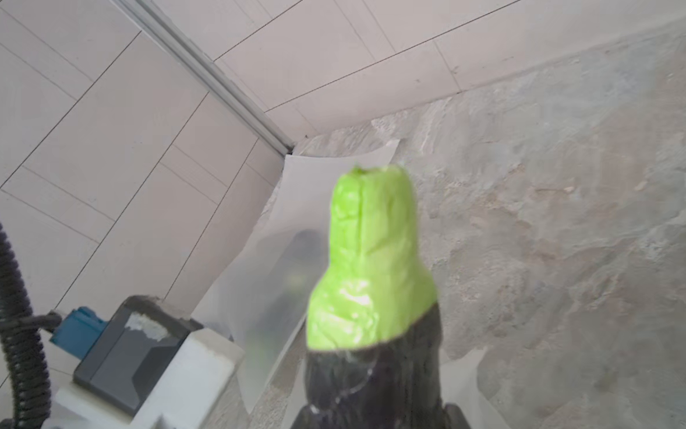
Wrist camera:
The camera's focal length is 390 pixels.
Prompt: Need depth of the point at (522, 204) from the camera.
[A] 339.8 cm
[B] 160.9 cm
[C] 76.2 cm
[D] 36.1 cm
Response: D

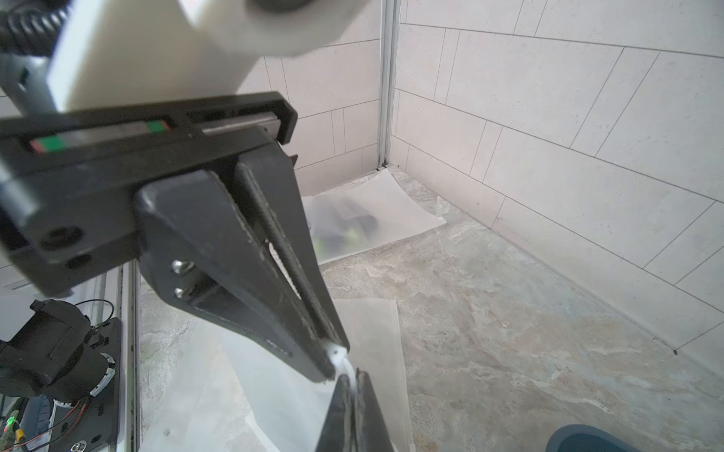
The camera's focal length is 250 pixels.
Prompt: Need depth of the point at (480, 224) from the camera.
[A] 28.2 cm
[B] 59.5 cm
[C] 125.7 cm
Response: B

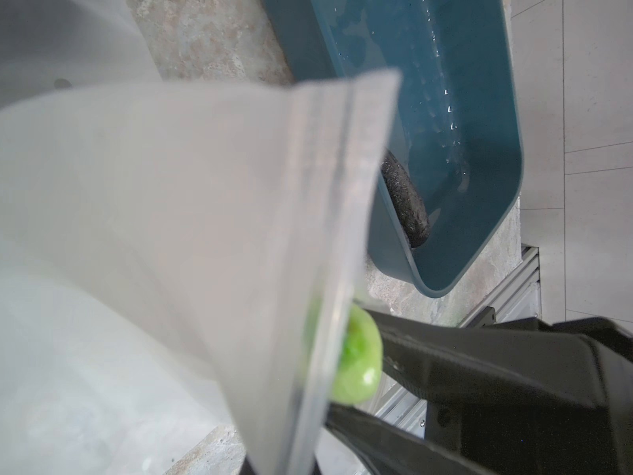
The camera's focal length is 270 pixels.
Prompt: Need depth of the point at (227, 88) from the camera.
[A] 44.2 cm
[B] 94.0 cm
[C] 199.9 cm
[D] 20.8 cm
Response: D

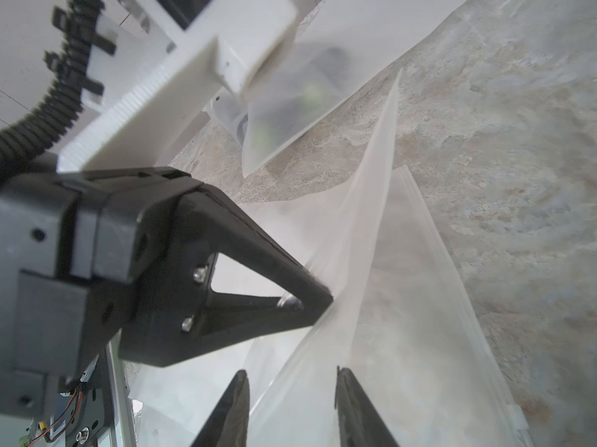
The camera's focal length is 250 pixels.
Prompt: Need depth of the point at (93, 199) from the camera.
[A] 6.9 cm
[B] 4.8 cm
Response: A

